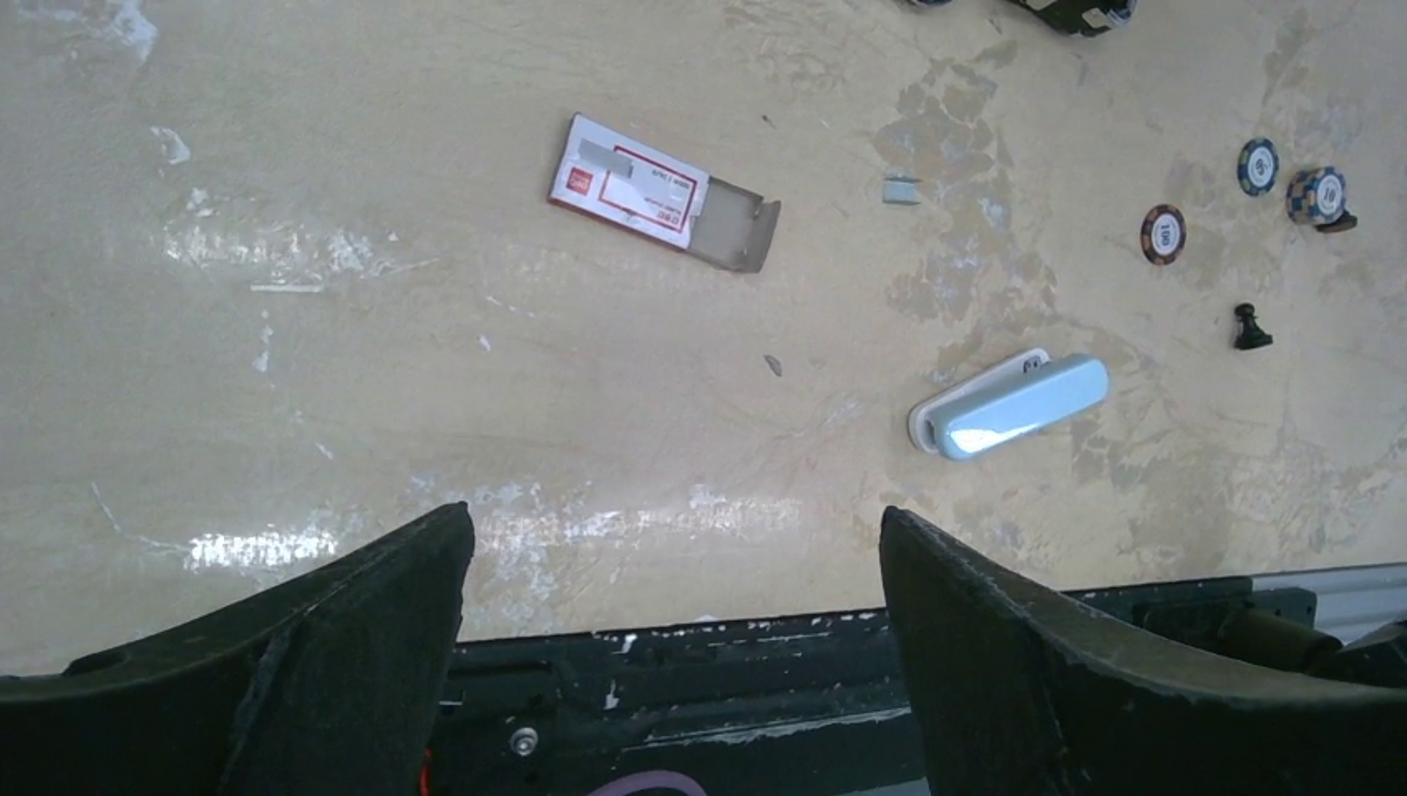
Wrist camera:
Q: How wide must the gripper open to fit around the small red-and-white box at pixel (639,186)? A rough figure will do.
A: 4 cm
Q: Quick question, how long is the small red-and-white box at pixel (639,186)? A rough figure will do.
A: 11 cm
